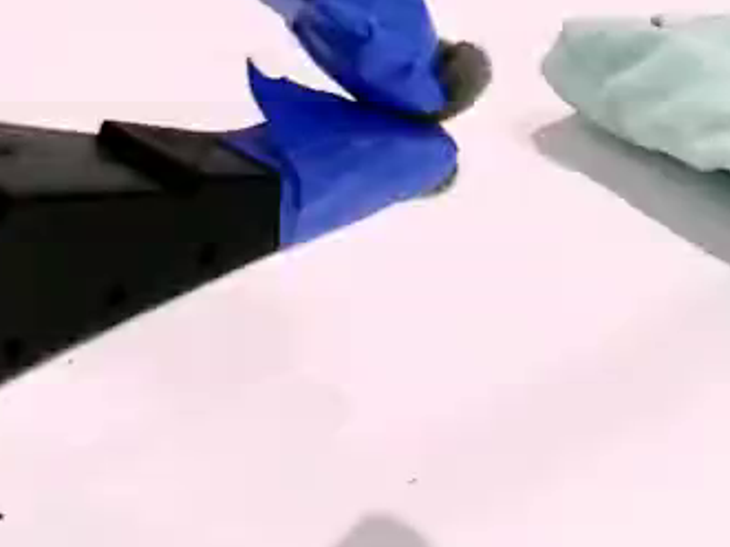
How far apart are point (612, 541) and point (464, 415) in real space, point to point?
They're about 3.6 centimetres apart.
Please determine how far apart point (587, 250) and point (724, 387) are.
They're about 5.3 centimetres apart.
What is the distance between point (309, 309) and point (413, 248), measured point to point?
Just about 2.7 centimetres.
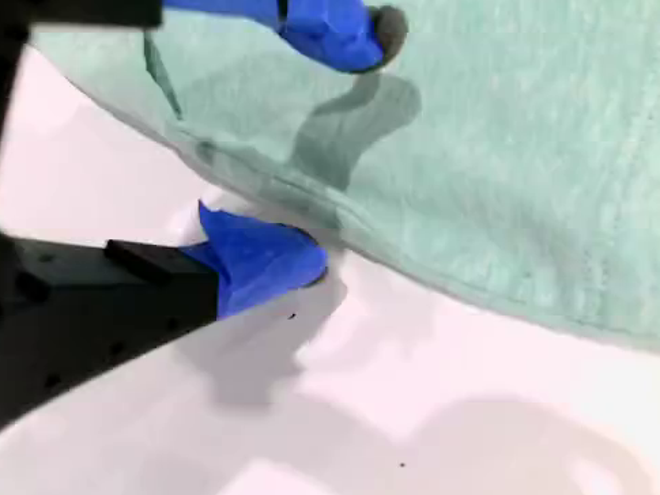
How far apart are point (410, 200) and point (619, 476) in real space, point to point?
They're about 7.8 centimetres apart.
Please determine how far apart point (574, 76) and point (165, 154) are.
They're about 11.4 centimetres apart.
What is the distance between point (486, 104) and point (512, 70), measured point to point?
Just about 1.1 centimetres.
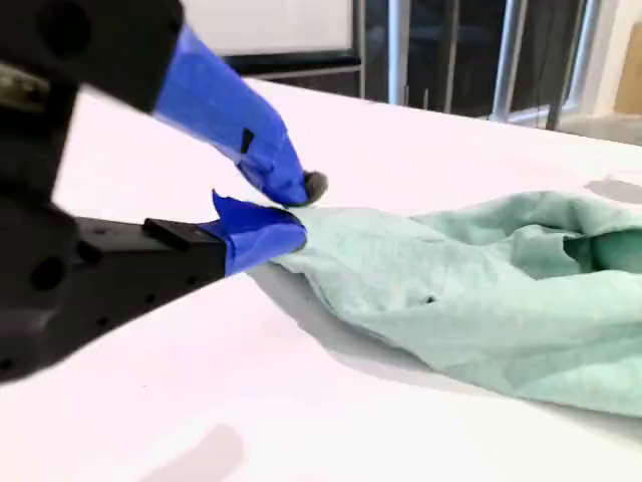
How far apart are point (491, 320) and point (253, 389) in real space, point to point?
They're about 8.3 centimetres apart.
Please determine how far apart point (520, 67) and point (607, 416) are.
They're about 240.8 centimetres apart.
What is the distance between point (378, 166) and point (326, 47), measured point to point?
Just about 137.6 centimetres.
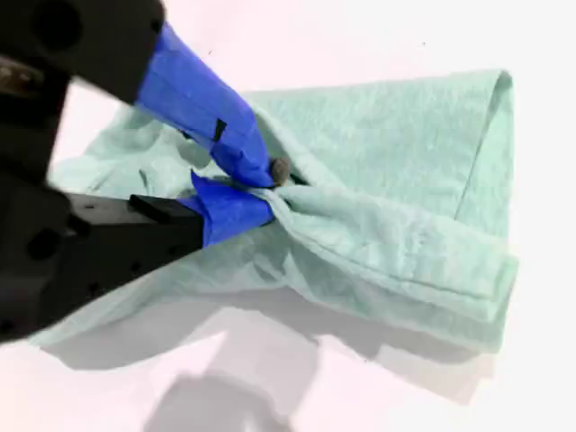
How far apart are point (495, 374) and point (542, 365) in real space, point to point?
They're about 1.4 centimetres apart.
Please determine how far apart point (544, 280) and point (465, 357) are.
They're about 3.9 centimetres apart.
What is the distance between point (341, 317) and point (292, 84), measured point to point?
Just about 15.1 centimetres.
